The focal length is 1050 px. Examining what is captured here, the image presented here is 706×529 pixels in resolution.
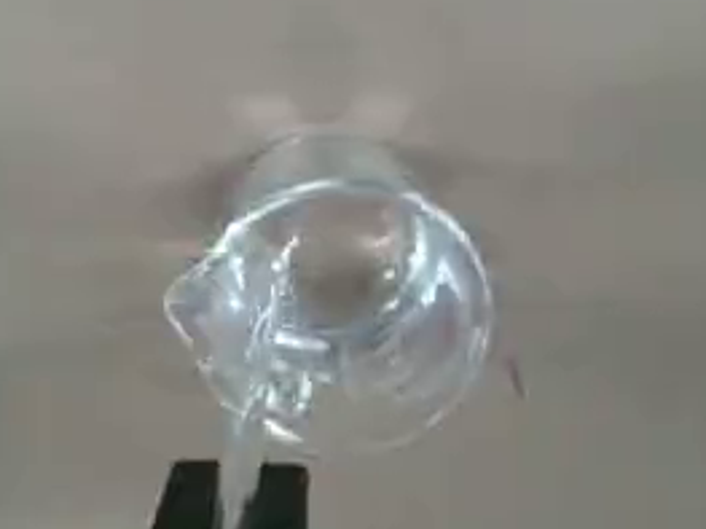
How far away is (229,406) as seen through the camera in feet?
0.868

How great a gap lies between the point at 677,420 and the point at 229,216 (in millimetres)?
140

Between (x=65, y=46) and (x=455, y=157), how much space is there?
10.4 centimetres

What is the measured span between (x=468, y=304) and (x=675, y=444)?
0.085 m

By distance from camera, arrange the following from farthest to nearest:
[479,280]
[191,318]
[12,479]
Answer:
[12,479]
[479,280]
[191,318]

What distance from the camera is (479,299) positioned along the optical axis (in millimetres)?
264

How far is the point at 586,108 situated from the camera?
0.273m

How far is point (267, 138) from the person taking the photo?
26.9 centimetres

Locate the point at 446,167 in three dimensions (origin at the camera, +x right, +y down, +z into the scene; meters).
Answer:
(0.024, -0.026, 0.275)

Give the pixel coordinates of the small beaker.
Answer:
[331,302]

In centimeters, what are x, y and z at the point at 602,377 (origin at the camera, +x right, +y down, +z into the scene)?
(6.9, 3.1, 29.5)

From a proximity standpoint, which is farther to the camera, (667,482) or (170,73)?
(667,482)

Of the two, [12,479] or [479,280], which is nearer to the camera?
[479,280]

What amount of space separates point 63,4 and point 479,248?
126mm

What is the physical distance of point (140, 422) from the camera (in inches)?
11.38

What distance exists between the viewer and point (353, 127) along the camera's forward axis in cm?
26.9

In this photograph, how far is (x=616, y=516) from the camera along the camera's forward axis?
0.308 metres

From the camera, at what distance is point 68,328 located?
28.0cm

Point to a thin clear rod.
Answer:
(248, 422)
